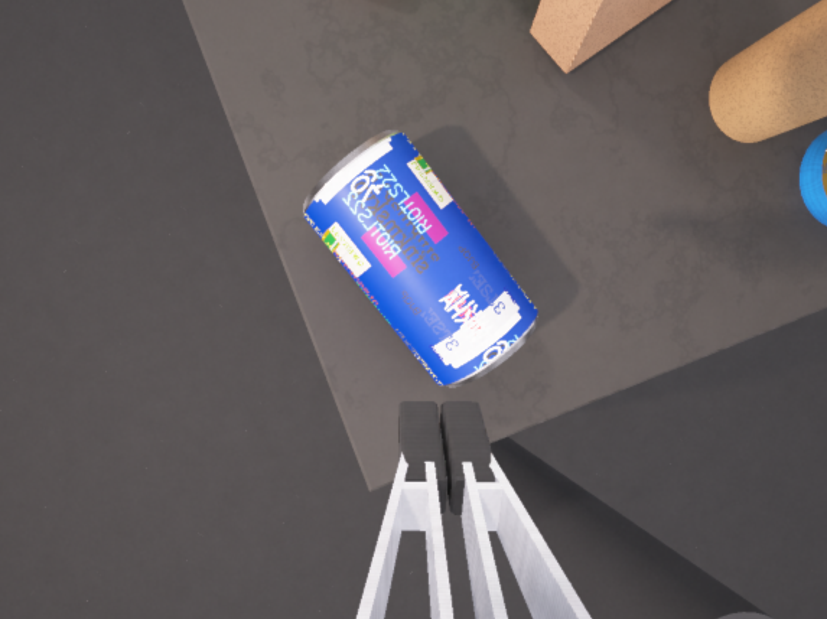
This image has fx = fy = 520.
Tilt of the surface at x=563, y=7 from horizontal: 90°
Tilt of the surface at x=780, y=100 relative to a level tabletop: 89°
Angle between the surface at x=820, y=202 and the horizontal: 90°
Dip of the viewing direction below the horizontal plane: 80°
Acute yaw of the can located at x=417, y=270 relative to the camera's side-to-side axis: 51°
